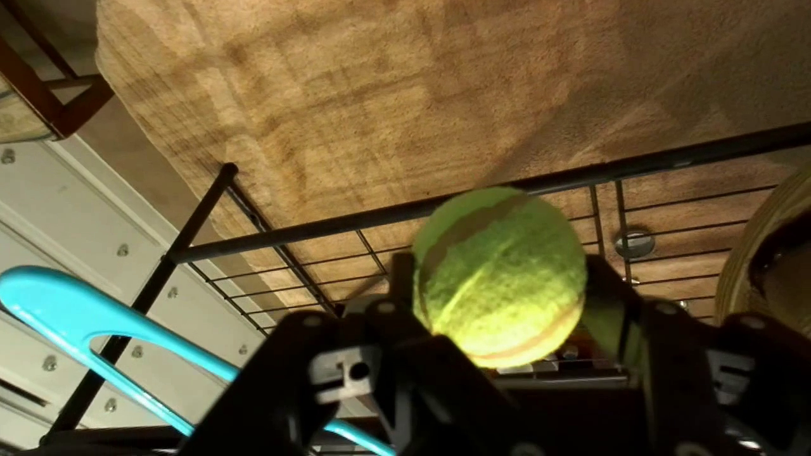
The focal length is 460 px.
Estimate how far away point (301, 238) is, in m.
0.403
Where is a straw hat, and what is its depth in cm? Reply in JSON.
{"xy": [787, 203], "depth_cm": 30.6}
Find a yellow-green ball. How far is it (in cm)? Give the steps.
Location: (499, 273)
Endpoints: (497, 187), (501, 366)
Apparent span = sqrt((501 - 497)**2 + (366 - 187)**2) = 179 px
Actual span ~ 5.9 cm
Distance from the camera = focal length * actual span / apparent span = 460 * 5.9 / 179 = 15.2 cm
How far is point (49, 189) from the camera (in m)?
1.538
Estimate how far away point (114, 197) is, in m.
1.750
